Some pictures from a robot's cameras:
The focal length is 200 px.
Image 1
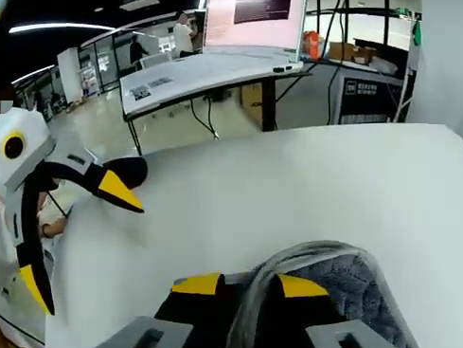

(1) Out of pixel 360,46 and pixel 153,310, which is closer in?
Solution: Pixel 153,310.
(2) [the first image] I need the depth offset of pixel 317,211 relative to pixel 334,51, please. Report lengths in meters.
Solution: -1.695 metres.
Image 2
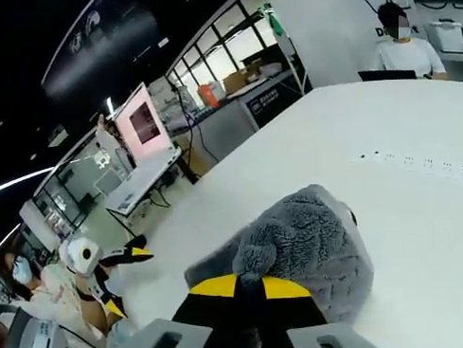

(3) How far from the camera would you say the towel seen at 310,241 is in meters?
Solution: 0.102 metres.
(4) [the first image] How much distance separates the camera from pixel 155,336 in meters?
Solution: 0.048 metres.
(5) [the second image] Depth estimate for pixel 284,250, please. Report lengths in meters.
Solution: 0.103 metres.
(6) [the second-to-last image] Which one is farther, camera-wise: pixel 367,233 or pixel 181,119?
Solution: Pixel 181,119.
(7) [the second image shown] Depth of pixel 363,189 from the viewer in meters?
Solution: 0.288 metres.
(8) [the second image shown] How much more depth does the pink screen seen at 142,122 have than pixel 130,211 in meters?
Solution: 0.138 metres.
